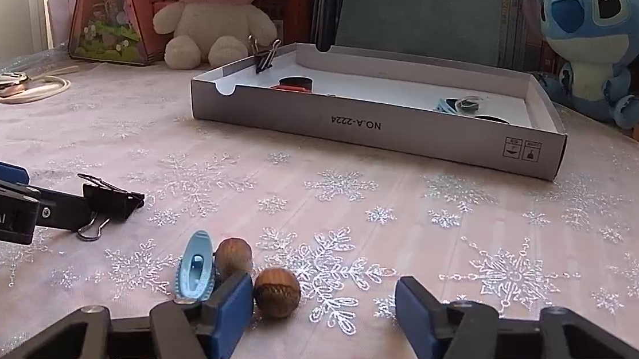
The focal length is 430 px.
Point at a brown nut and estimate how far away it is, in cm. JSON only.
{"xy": [276, 288], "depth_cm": 16.0}
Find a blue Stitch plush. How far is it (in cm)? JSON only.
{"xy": [595, 19], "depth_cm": 37.1}
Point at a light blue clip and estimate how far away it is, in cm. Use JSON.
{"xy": [194, 283], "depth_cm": 16.9}
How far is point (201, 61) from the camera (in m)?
0.55
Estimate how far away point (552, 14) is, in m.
0.42
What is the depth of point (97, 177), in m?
0.26
